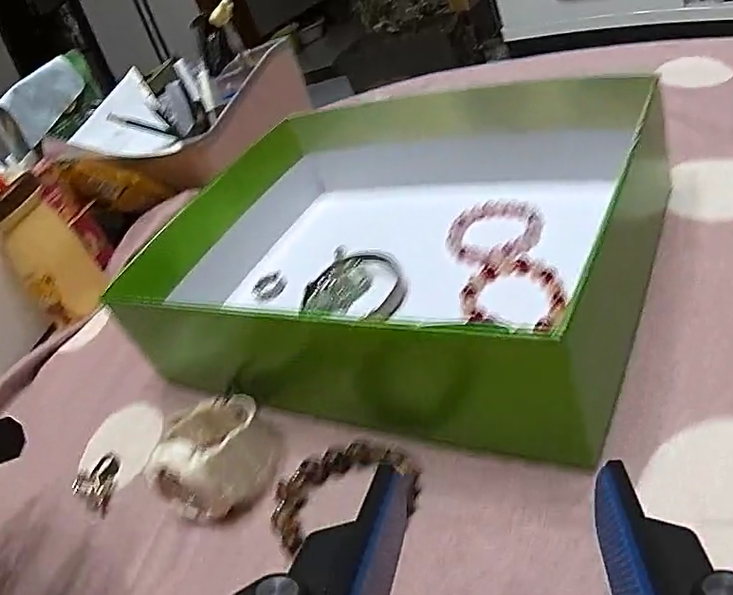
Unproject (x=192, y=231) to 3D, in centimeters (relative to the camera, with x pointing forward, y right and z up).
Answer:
(37.7, -11.7, 4.4)

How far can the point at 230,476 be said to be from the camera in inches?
9.67

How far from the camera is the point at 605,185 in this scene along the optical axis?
333mm

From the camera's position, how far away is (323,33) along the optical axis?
3578mm

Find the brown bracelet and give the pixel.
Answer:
(323, 484)

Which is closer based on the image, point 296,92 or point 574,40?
point 296,92

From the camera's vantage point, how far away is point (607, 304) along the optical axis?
19.2 cm

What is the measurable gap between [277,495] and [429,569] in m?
0.08

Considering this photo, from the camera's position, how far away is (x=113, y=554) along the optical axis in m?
0.27

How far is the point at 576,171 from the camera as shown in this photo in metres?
0.34

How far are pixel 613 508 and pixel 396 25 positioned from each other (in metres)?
2.11

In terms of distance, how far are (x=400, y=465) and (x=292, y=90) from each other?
1.670ft

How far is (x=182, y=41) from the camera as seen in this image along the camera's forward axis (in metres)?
2.66

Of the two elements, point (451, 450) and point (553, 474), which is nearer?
point (553, 474)

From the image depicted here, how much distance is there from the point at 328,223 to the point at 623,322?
260mm

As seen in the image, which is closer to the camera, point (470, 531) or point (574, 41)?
point (470, 531)

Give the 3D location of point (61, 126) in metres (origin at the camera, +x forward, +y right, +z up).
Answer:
(0.680, -0.418, 0.225)

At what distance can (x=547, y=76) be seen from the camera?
50.3 cm
